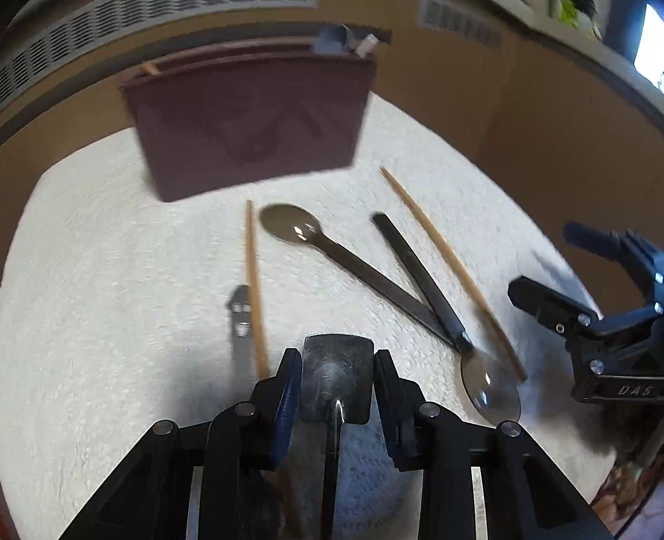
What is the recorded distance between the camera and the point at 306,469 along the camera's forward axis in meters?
0.101

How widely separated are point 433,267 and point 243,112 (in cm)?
16.7

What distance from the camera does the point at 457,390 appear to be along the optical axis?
130mm

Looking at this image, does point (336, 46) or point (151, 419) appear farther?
point (336, 46)

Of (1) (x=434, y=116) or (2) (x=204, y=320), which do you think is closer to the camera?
(2) (x=204, y=320)

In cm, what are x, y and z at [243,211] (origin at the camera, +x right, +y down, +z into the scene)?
(-6.4, -4.3, 19.1)

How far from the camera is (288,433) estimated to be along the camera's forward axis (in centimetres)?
7.6

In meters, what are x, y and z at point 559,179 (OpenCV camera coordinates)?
(0.578, -0.241, 0.504)

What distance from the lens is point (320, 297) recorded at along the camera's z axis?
0.157 metres

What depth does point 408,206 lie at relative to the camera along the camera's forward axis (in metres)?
0.214

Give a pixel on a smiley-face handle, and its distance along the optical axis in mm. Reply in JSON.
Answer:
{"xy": [240, 320], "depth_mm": 142}

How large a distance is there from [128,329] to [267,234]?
109mm

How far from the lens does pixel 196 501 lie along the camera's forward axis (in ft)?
0.271

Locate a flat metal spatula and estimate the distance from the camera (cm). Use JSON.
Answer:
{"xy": [338, 375], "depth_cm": 10.8}

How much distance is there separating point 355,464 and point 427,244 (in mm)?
150

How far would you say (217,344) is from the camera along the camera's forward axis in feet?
0.433

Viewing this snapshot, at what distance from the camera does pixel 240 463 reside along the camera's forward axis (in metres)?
0.052

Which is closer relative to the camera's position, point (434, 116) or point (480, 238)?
point (480, 238)

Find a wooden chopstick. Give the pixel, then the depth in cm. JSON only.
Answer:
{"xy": [253, 288], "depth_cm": 15.4}

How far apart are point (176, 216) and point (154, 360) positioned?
11.0 centimetres
